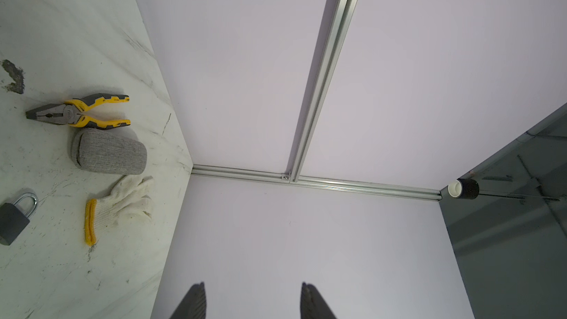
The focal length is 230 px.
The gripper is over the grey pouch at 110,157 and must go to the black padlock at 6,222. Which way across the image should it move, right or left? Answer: Left
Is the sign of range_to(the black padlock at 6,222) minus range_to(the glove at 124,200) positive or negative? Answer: Negative
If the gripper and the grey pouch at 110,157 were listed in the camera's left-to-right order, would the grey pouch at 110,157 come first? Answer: Yes
